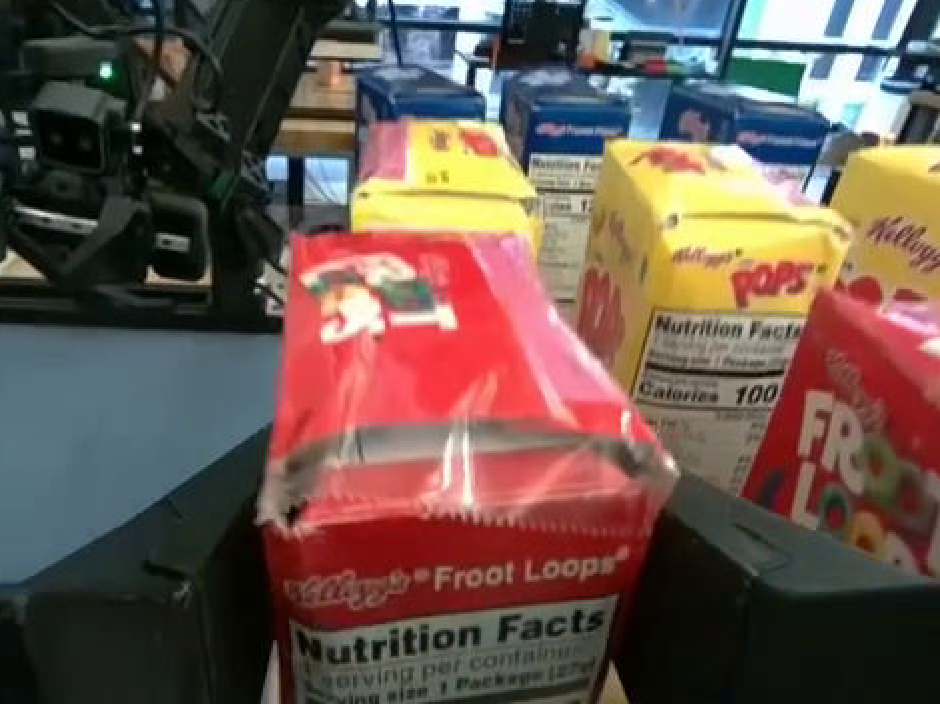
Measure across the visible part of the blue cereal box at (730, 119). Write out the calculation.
Physical size ≈ 7.8 cm
Endpoints: (668, 96), (820, 153)
Size in the image = √((820 - 668)² + (153 - 96)²) = 162 px
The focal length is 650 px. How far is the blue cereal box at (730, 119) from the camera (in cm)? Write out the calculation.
Depth = focal length · physical size / size in the image = 650 · 7.8 / 162 = 31.3 cm
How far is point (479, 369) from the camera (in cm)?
7.8
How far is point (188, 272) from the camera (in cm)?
46.5
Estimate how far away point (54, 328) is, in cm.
66.2
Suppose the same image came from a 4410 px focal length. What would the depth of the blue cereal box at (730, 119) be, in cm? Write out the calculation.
Depth = focal length · physical size / size in the image = 4410 · 7.8 / 162 = 212.3 cm
